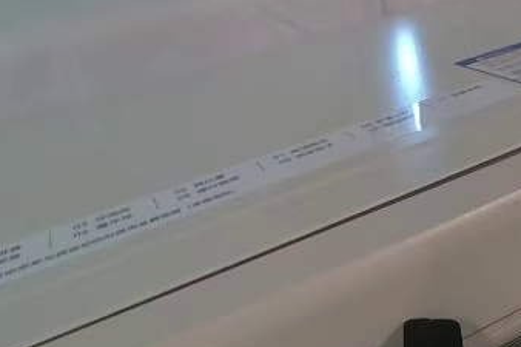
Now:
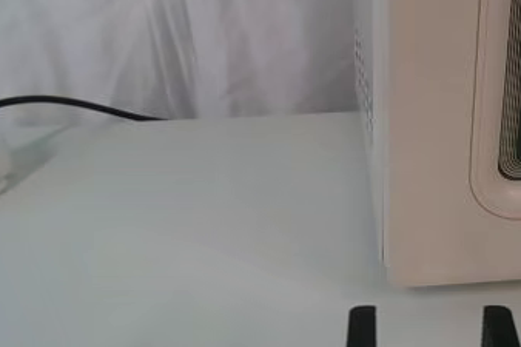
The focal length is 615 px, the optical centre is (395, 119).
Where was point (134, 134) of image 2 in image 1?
out of view
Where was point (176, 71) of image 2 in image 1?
out of view
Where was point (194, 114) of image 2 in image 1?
out of view
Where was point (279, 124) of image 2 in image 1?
out of view
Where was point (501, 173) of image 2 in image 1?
out of view
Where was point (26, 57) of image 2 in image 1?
out of view
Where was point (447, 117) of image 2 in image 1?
out of view
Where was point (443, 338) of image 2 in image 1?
out of view
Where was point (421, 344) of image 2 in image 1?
out of view
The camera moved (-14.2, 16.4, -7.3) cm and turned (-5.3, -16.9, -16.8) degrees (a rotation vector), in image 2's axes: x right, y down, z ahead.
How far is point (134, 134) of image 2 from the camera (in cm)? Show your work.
Same point in image 1: out of view, so can't triangulate
Estimated depth ≈ 52.2 cm
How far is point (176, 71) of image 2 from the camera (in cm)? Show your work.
Same point in image 1: out of view, so can't triangulate
Estimated depth ≈ 60.1 cm
